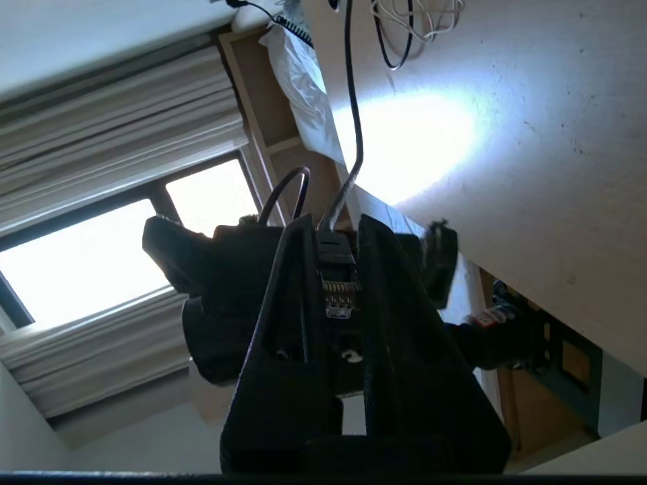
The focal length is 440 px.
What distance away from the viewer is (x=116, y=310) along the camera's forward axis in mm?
2524

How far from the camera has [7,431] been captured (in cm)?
228.6

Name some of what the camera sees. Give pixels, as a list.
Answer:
- ethernet cable (337, 269)

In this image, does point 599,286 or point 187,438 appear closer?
point 599,286

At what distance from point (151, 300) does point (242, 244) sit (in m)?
2.570

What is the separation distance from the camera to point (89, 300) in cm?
260.7

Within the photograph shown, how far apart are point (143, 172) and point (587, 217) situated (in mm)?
2278

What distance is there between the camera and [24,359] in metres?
2.487

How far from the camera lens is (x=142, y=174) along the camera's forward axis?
7.631 ft

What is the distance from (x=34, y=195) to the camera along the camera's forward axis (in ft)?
7.046

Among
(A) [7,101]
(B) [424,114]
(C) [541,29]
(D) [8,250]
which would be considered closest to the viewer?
(C) [541,29]

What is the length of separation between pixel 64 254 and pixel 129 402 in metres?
1.055

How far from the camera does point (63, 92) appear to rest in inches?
82.01

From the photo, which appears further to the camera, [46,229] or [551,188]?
[46,229]

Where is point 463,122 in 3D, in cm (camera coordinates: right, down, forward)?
(17.8, -15.4, 57.2)

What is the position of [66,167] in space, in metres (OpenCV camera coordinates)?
(-1.318, -0.384, 2.154)

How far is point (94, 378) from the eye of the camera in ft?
8.667

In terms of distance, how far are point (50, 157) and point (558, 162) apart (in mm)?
2348
